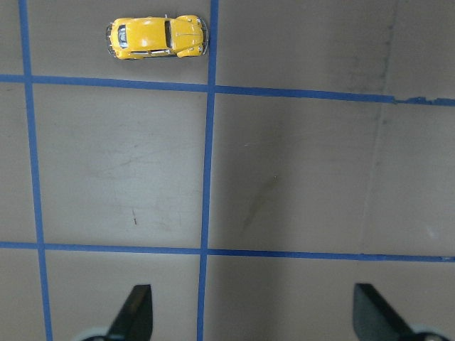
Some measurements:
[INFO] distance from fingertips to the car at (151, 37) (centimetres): 33.2
